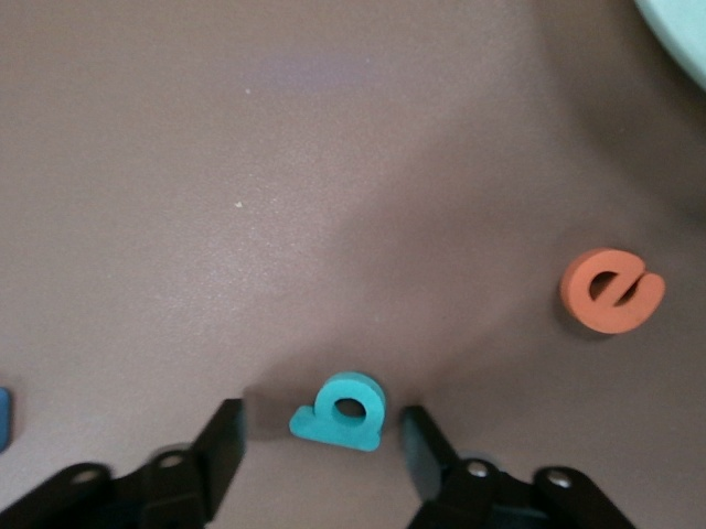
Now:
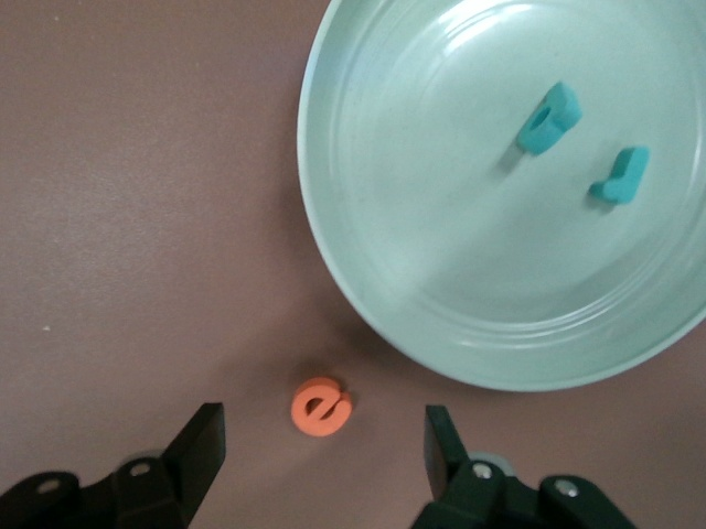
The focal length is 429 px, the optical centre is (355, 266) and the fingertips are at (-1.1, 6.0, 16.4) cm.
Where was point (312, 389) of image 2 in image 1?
[600, 257]
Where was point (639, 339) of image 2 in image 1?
out of view
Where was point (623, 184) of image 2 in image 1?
out of view
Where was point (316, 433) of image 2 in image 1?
[607, 329]
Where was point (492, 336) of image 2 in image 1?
out of view
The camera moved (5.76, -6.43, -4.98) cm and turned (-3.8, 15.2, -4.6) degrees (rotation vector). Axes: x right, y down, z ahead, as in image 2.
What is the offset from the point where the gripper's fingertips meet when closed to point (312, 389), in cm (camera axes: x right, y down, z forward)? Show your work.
Match in image 1: (600, 257)
Lens distortion: small
Corrected for the turn = (600, 257) rotated by (3.8, -15.2, 4.6) degrees = (468, 244)
Disparity in x = 468 - 312 = 156 px
Pixels from centre = 468 - 355 = 113 px
Depth = (focal length · move right - pixels from centre · move ahead) / disparity = (429 · 5.76 - 113 · (-4.98)) / 156 = (2471.04 - (-562.74)) / 156 = 3033.78 / 156 = 19.4 cm
Right of the camera = (x - centre x) · depth / focal length = (312 - 355) · 19.4 / 429 = -1.9 cm
Down from the camera = (y - centre y) · depth / focal length = (389 - 266) · 19.4 / 429 = 5.6 cm
Offset = (right, down, depth) - fingertips = (-1.9, 5.6, 19.4) - (-1.1, 6.0, 16.4) = (-0.8, -0.4, 3.0) cm
Between the fingers? no
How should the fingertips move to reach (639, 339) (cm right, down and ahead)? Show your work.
Match in image 1: out of view, so can't triangulate
Depth by eye ≈ 18.7 cm
Right of the camera ≈ 12.5 cm
Down from the camera ≈ 3.3 cm
Offset = (right, down, depth) - fingertips = (12.5, 3.3, 18.7) - (-1.1, 6.0, 16.4) = (13.6, -2.7, 2.3) cm
Between the fingers? no
